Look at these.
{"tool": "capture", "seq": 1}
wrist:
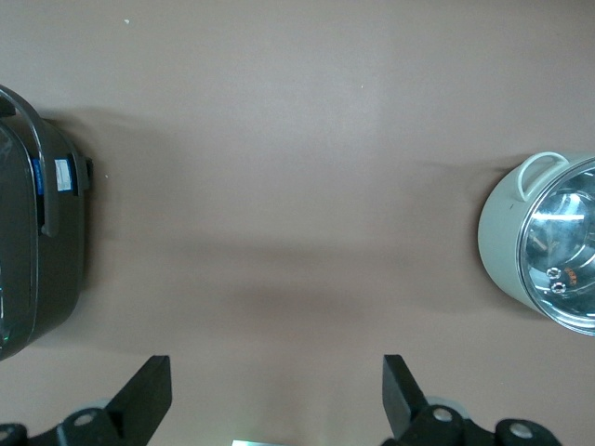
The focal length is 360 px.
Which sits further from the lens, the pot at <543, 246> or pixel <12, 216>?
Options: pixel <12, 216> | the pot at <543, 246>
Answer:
the pot at <543, 246>
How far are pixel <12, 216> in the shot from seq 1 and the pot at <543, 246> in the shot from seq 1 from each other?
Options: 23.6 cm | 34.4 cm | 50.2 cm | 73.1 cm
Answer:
73.1 cm
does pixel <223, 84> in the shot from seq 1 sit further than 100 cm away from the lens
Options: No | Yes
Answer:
No
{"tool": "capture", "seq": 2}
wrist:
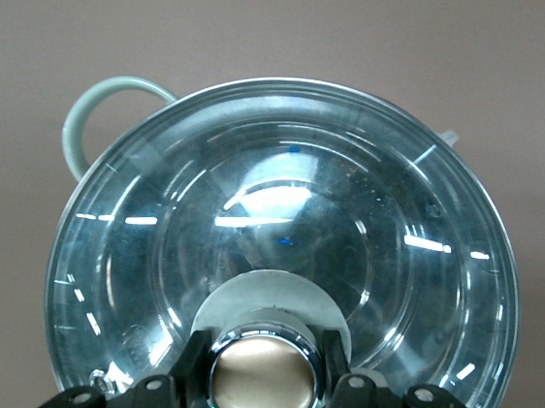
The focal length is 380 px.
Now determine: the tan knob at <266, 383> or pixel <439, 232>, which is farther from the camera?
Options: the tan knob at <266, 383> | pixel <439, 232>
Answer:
pixel <439, 232>
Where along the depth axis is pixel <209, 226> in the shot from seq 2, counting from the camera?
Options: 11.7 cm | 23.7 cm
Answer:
23.7 cm
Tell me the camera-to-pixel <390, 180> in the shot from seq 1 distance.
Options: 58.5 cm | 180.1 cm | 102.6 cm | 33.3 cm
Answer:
58.5 cm
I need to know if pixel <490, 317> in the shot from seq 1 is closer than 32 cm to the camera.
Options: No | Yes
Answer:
No
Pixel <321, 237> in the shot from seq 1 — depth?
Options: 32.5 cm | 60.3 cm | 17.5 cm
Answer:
60.3 cm
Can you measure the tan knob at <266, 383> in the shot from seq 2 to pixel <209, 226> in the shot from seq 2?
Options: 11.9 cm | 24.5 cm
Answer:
11.9 cm
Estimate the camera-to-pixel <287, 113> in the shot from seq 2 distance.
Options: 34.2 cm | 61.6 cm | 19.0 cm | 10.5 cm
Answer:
19.0 cm
